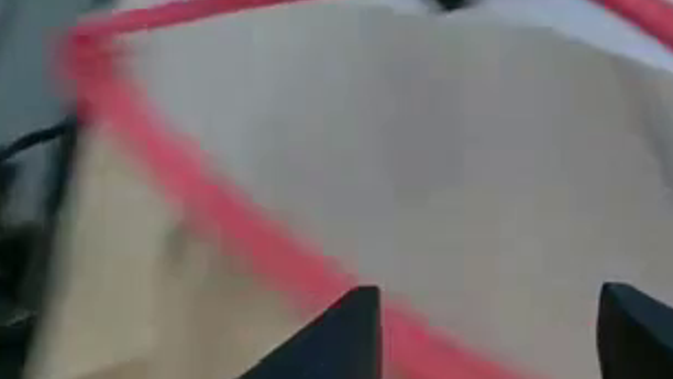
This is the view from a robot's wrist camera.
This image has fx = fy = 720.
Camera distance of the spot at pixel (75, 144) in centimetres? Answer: 37 centimetres
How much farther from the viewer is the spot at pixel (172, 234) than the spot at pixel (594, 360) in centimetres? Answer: 11 centimetres
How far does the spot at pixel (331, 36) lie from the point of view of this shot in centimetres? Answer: 33 centimetres
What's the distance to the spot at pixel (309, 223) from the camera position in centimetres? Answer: 26 centimetres
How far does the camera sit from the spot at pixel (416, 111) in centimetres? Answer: 27 centimetres
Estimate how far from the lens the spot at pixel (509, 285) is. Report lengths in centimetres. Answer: 21 centimetres
